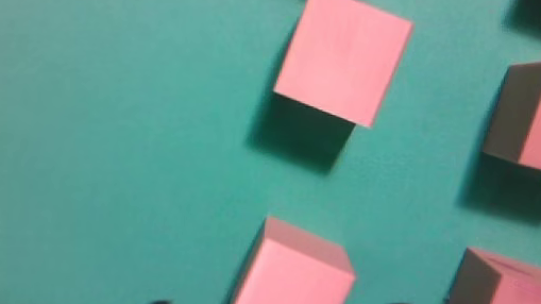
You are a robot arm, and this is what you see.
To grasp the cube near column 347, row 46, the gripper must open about 2.8 cm.
